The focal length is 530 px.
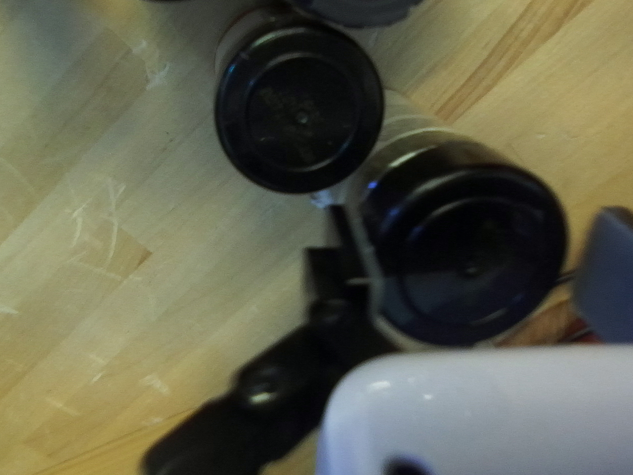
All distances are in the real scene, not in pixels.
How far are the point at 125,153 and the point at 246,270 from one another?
8.6 centimetres

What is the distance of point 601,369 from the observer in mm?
93

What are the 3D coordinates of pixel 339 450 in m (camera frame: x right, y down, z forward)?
(0.003, 0.032, 0.080)

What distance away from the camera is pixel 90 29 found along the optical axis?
8.32 inches

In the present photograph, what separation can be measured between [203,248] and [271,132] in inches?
5.61

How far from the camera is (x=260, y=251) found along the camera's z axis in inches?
10.75

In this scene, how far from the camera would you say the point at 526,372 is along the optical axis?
91 millimetres

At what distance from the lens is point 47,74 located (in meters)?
0.216

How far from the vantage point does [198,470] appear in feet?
0.301

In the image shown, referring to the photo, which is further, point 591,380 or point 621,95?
point 621,95

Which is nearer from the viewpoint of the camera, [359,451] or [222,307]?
[359,451]

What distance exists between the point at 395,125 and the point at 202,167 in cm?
11.1

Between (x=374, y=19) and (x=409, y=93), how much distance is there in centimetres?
13.1

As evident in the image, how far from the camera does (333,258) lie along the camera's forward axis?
0.150 m

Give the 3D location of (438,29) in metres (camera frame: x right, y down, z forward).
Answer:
(0.053, -0.092, 0.240)

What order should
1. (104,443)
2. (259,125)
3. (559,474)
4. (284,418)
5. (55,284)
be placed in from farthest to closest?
1. (104,443)
2. (55,284)
3. (259,125)
4. (284,418)
5. (559,474)

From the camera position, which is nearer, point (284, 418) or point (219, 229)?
point (284, 418)

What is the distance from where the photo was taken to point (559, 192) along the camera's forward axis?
0.952ft

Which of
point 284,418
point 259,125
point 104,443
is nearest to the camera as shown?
point 284,418

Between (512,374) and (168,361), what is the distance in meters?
0.237

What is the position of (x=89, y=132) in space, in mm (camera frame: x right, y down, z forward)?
(-102, -47, 230)

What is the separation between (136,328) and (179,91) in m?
0.130

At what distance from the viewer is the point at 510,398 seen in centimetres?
8.6
